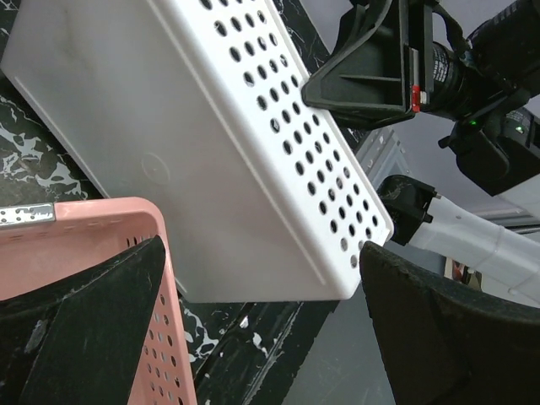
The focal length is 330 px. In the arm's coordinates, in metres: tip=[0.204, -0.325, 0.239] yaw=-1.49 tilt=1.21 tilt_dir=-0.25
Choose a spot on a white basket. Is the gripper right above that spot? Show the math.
White basket: pixel (190, 128)
Spot straight below the gripper: (110, 262)
Gap right in the image ≈ -0.006 m (measured parallel to the ground, though from here the point appears right of the landing spot)
Gap up in the image ≈ 0.079 m
Image right, in the arm's axes = (cos(yaw), sin(yaw)) = (cos(-1.49), sin(-1.49)) = (0.081, -0.997)
Image up, in the arm's axes = (-sin(yaw), cos(yaw)) = (0.997, 0.081)
Move = gap right · image right + gap up · image up = -0.006 · (0.081, -0.997) + 0.079 · (0.997, 0.081) = (0.078, 0.012) m
Goal = tip + move = (0.204, -0.325) + (0.078, 0.012) = (0.282, -0.313) m
Distance to move = √(0.078² + 0.012²) = 0.079 m
Lined up (within 0.02 m)? 0.079 ≥ 0.02, so no
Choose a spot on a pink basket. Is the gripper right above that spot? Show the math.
Pink basket: pixel (79, 248)
Spot straight below the gripper: (110, 262)
Gap right in the image ≈ -0.034 m
Gap up in the image ≈ 0.009 m
Image right, in the arm's axes = (cos(yaw), sin(yaw)) = (cos(-1.49), sin(-1.49)) = (0.081, -0.997)
Image up, in the arm's axes = (-sin(yaw), cos(yaw)) = (0.997, 0.081)
Move = gap right · image right + gap up · image up = -0.034 · (0.081, -0.997) + 0.009 · (0.997, 0.081) = (0.006, 0.035) m
Goal = tip + move = (0.204, -0.325) + (0.006, 0.035) = (0.210, -0.290) m
Distance to move = √(0.006² + 0.035²) = 0.036 m
Lined up (within 0.02 m)? 0.036 ≥ 0.02, so no
